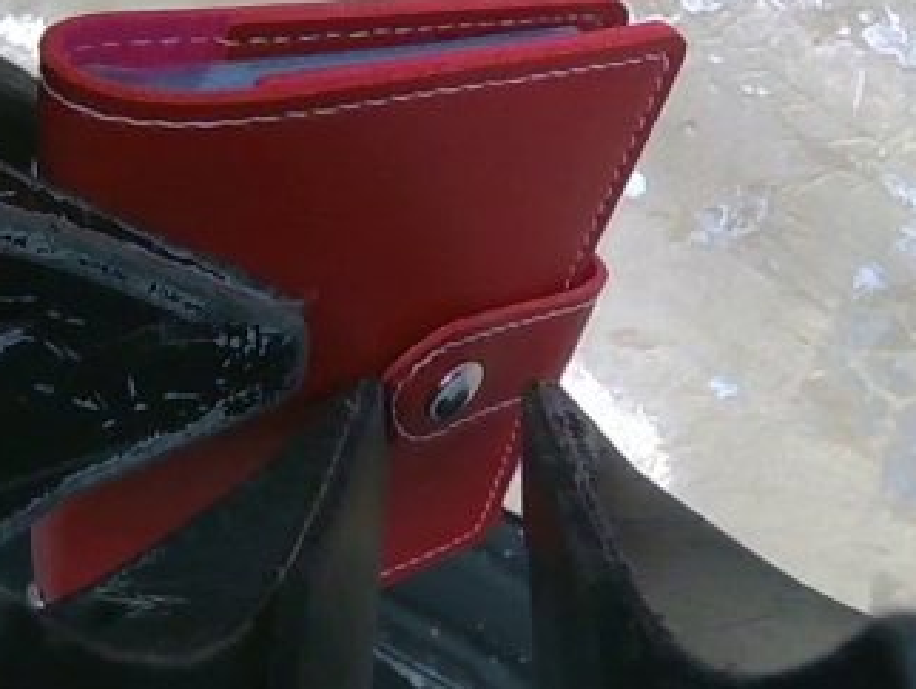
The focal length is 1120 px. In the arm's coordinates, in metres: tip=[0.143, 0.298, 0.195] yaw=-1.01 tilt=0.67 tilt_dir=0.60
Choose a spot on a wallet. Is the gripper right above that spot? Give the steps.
Wallet: pixel (405, 160)
Spot straight below the gripper: (452, 405)
Gap right in the image ≈ -0.005 m
Gap up in the image ≈ 0.035 m
Image right, in the arm's axes = (cos(yaw), sin(yaw)) = (cos(-1.01), sin(-1.01)) = (0.532, -0.847)
Image up, in the arm's axes = (-sin(yaw), cos(yaw)) = (0.847, 0.532)
Move = gap right × image right + gap up × image up = -0.005 × (0.532, -0.847) + 0.035 × (0.847, 0.532) = (0.027, 0.023) m
Target = tip + move = (0.143, 0.298) + (0.027, 0.023) = (0.170, 0.321) m
Length of the move = √(0.027² + 0.023²) = 0.035 m
Lined up (within 0.02 m)? 0.035 ≥ 0.02, so no
